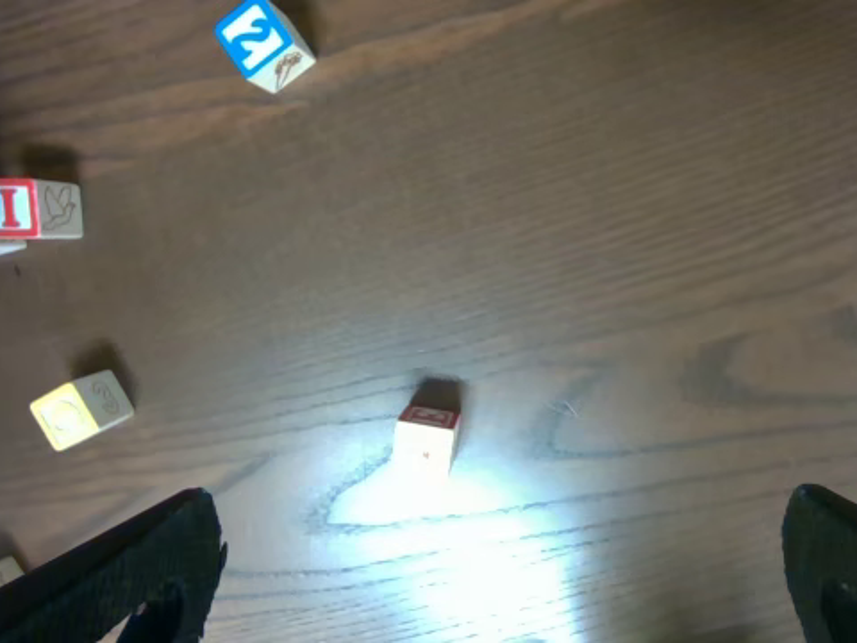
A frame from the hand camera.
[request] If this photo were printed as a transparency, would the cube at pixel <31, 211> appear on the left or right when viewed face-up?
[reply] left
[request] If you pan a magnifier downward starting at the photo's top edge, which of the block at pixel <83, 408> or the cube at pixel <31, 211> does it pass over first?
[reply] the cube
